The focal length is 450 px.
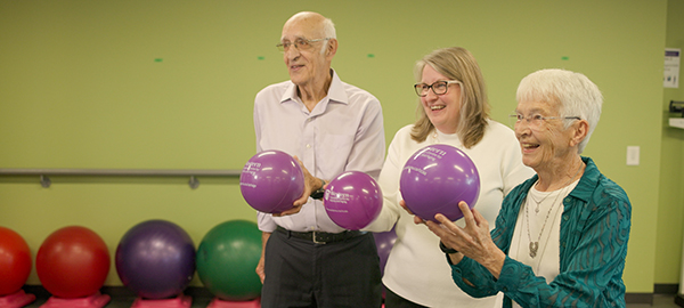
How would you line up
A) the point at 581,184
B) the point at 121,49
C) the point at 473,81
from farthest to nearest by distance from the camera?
the point at 121,49
the point at 473,81
the point at 581,184

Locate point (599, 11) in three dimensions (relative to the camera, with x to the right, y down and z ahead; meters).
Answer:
(2.20, -1.21, 3.88)

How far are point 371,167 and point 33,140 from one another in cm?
336

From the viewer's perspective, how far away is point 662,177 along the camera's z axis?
13.3 ft

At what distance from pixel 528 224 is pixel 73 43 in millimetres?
3943

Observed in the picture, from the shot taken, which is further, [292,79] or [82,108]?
[82,108]

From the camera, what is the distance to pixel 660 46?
12.7ft

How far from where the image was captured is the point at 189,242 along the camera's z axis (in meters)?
3.54

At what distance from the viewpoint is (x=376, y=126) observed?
6.68ft

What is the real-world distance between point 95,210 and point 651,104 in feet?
16.0

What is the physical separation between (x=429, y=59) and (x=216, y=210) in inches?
108

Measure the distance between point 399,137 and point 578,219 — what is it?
841 mm

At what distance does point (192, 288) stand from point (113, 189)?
1080mm

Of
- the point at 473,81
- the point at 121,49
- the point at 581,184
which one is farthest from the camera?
the point at 121,49

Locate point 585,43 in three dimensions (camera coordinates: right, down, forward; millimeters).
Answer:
(2097, -948, 3910)

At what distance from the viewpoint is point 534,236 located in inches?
52.2

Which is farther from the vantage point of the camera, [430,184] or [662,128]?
[662,128]

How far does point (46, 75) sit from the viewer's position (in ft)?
12.7

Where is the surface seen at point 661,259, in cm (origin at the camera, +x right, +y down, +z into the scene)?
(290, 95, 411)

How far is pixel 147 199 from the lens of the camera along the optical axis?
390 cm

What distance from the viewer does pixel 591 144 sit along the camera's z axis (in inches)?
155

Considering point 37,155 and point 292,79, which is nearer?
point 292,79

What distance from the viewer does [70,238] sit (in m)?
3.41
